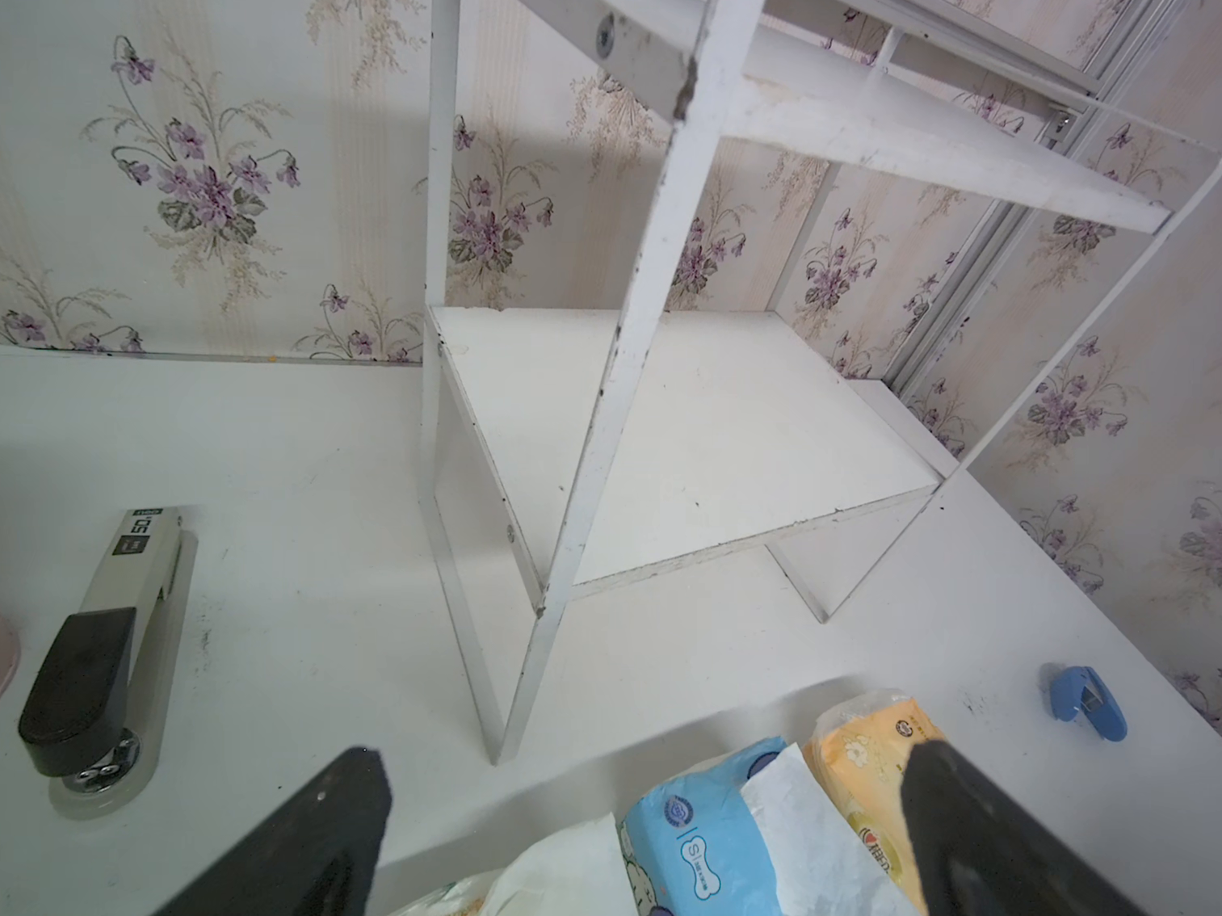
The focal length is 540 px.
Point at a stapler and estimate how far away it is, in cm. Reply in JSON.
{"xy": [91, 721], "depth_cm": 23.1}
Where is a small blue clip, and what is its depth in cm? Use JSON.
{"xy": [1077, 691], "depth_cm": 47.2}
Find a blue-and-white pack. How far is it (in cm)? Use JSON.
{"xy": [699, 866], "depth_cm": 25.9}
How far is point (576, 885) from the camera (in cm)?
25.0
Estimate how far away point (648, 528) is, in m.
0.254
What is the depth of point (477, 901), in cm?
24.2
